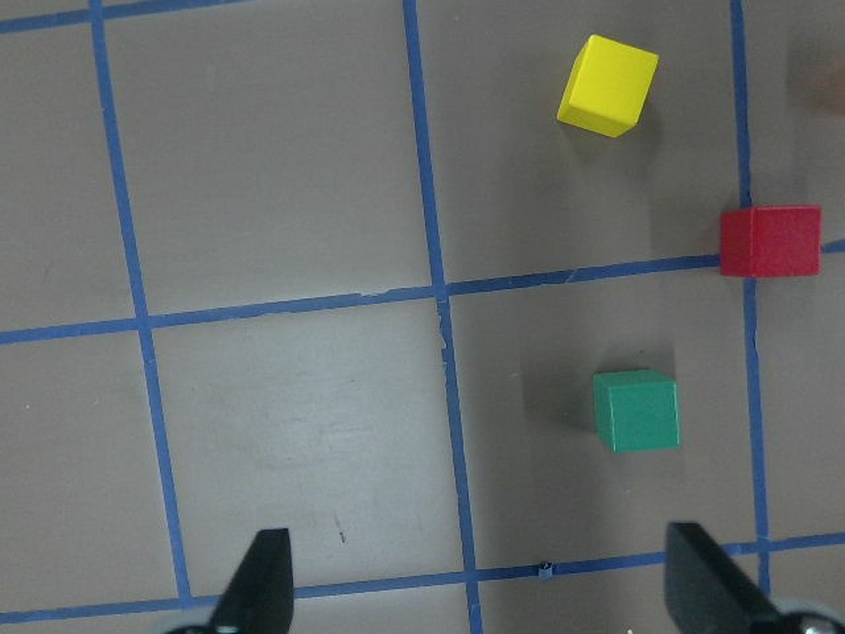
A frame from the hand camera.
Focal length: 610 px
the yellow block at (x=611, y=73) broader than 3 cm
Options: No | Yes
Yes
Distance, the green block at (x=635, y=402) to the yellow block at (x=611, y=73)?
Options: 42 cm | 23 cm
23 cm
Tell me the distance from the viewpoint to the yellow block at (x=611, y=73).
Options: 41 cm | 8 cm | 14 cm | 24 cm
41 cm
